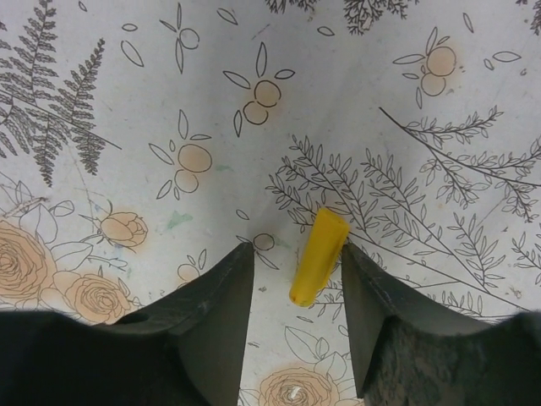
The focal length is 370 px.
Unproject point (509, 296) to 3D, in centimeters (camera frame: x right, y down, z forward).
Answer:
(10.5, 4.1, 15.1)

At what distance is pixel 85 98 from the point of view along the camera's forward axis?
0.138 meters

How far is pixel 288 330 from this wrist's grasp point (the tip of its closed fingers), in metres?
0.044

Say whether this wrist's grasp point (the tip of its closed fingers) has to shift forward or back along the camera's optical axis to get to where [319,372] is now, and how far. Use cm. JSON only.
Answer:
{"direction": "forward", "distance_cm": 2.7}

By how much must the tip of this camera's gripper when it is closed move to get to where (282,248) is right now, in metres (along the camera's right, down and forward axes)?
(-0.006, 0.000, 0.004)

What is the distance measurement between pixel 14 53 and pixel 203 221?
87 mm

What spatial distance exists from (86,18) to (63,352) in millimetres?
126

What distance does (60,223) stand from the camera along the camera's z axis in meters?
0.157

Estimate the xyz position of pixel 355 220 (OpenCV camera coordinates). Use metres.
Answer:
(0.034, 0.007, 0.145)

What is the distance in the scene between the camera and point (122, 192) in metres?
0.150

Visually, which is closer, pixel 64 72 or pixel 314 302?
pixel 64 72

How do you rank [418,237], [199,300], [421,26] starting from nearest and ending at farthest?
[199,300] → [421,26] → [418,237]

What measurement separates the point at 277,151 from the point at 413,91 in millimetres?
53

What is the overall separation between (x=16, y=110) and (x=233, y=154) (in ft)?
0.266

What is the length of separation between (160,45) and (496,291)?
16.6 cm

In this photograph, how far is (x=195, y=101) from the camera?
0.134 meters

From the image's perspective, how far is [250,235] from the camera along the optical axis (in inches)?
5.98

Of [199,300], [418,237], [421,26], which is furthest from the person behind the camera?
[418,237]

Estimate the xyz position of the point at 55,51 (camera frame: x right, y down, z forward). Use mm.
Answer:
(-74, -53, 133)

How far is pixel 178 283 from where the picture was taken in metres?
0.163

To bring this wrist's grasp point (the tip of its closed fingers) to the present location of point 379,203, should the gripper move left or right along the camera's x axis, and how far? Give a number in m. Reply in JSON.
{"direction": "right", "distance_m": 0.032}

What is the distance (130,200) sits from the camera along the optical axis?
15.1 cm

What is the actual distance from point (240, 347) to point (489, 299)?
4.46 inches

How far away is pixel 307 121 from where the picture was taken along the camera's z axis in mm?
133

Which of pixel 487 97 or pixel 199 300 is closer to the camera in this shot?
pixel 199 300

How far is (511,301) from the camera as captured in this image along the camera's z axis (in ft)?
0.499
